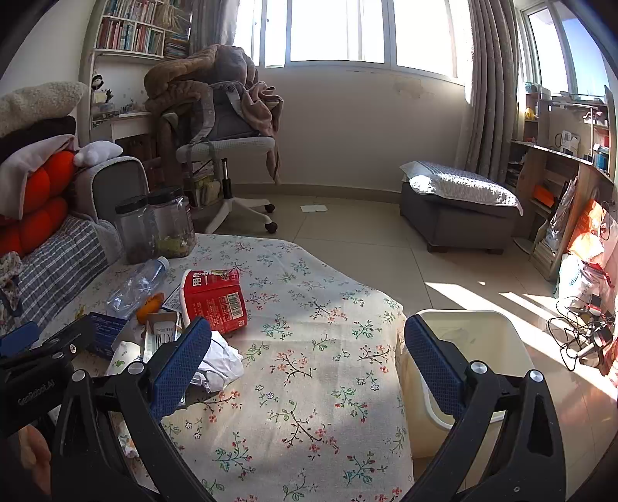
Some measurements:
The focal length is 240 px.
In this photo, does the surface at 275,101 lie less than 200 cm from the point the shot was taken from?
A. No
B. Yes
B
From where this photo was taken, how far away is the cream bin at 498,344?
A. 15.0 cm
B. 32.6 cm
B
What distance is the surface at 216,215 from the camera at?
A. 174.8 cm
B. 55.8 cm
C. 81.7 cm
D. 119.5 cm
D
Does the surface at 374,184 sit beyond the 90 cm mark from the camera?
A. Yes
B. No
A
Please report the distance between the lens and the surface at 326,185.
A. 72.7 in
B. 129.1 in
A
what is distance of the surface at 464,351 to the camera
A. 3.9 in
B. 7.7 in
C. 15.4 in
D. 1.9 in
C
